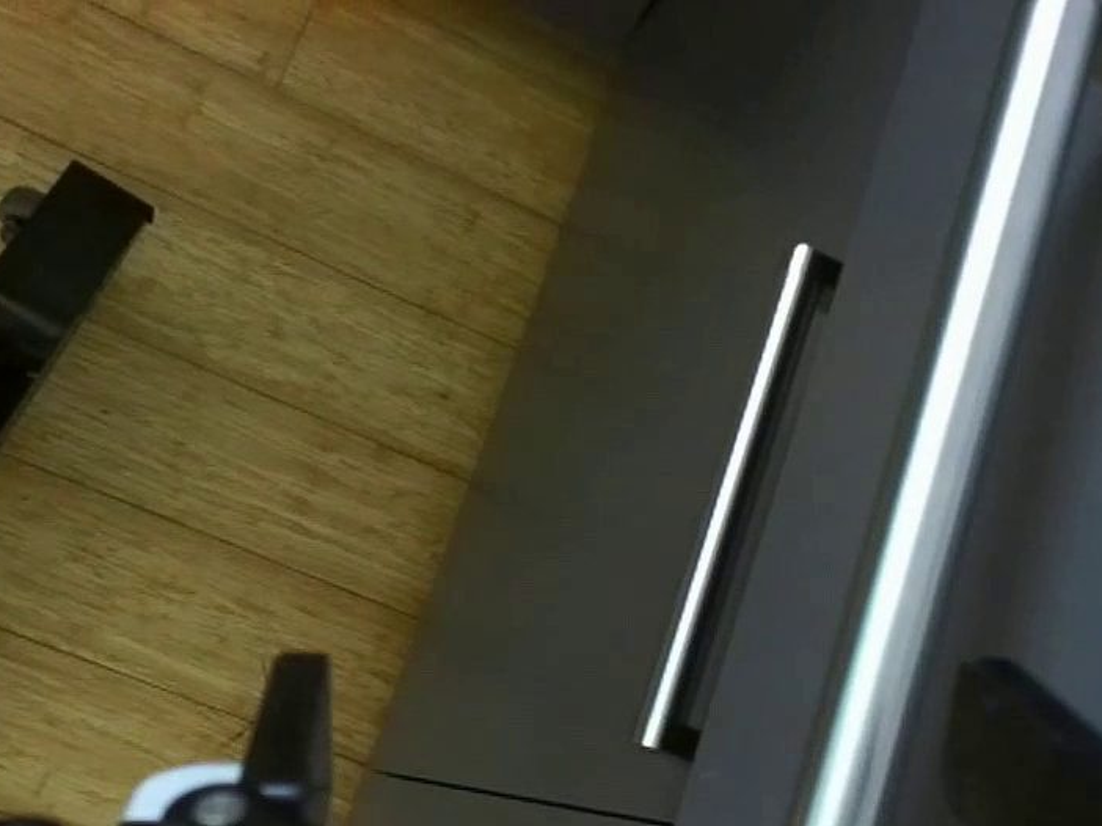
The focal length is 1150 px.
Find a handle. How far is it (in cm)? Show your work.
Location: (809, 269)
Edge pixels: (644, 746), (819, 251)
Span in the image = √((819 - 644)² + (746 - 251)²) = 525 px
Actual span ≈ 17.1 cm
Distance from the camera = focal length · actual span / span in the image = 1150 · 17.1 / 525 = 37.5 cm
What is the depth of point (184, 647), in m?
0.97
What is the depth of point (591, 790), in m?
0.43
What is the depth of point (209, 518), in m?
0.99
